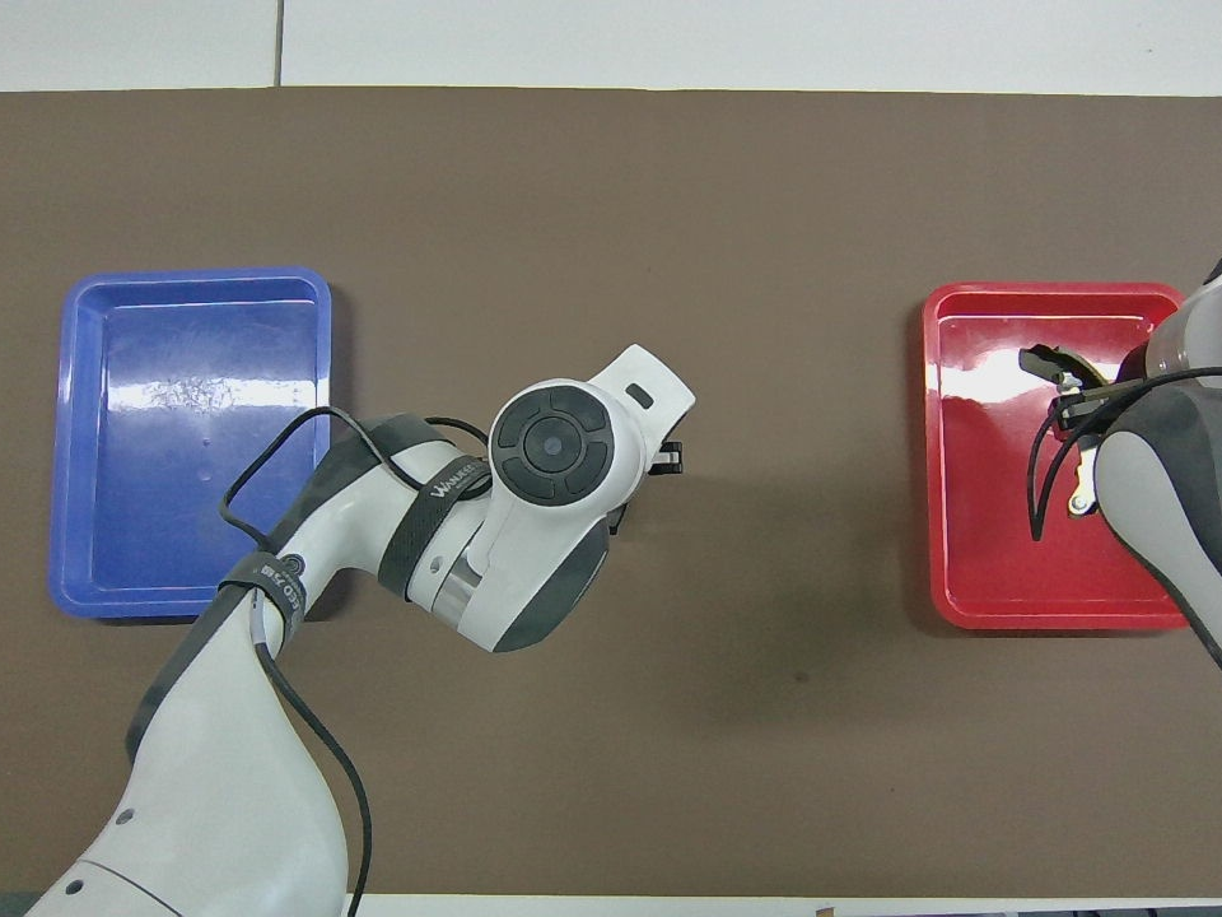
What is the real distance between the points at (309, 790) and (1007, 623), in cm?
64.2
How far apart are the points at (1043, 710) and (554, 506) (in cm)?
59.8
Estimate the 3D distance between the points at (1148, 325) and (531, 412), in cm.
68.8
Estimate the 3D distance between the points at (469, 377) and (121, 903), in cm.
59.2
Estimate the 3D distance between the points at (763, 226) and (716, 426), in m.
0.211
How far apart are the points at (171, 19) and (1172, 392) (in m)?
0.996
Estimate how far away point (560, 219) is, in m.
0.889
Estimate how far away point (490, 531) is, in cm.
50.3
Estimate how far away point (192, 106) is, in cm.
90.1
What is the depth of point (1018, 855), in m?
0.814
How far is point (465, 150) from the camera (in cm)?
89.2
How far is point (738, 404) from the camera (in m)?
0.869
